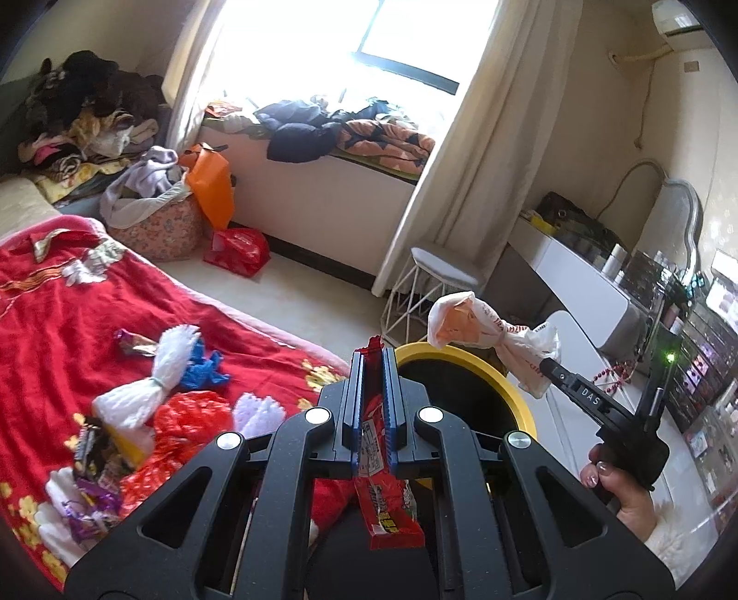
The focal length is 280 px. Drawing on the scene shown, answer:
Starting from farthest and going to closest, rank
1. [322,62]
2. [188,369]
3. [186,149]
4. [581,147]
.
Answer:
[322,62] → [186,149] → [581,147] → [188,369]

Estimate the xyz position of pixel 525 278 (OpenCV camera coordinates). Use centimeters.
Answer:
(81.8, -8.2, 132.4)

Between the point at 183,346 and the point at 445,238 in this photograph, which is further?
the point at 445,238

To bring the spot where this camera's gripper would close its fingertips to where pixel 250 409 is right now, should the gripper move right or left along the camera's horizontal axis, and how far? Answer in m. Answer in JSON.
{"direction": "left", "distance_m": 0.106}

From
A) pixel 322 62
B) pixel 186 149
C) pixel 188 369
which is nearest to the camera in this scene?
pixel 188 369

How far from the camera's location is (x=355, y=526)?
0.213 m

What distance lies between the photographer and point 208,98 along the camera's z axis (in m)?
1.258

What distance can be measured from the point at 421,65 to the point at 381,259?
1518 mm

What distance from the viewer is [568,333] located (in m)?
0.629

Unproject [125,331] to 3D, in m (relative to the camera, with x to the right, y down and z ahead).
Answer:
(-0.284, 0.044, 0.238)

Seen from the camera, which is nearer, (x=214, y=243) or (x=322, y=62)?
(x=214, y=243)

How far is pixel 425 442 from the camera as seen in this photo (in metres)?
0.074

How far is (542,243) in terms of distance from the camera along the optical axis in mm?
930

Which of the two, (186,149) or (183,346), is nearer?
(183,346)

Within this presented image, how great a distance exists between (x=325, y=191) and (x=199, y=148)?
753 millimetres

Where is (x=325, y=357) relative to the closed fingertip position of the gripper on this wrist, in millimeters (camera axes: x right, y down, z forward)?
(-62, 57, 271)

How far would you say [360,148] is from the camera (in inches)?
50.08

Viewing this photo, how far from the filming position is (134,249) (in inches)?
40.28

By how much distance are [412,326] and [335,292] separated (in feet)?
1.447

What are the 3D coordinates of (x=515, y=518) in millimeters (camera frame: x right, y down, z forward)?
(35, 54, 45)

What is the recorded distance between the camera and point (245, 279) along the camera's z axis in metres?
1.330

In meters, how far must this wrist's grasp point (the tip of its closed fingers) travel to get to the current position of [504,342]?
0.209

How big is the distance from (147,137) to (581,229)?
2.330 meters

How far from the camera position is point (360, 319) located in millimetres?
1388

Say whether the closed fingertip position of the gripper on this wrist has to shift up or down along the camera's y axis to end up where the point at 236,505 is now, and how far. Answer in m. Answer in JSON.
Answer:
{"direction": "down", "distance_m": 0.018}

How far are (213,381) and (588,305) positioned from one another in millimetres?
804

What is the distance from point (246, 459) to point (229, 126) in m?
1.777
